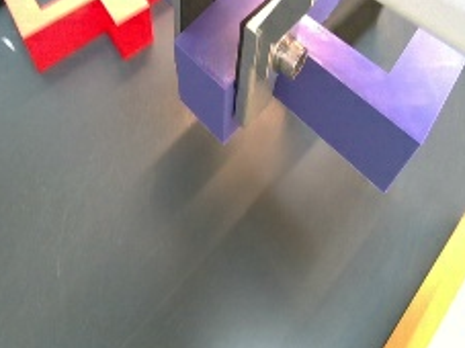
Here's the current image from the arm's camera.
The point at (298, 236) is zero inches above the table.
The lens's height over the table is eight inches.
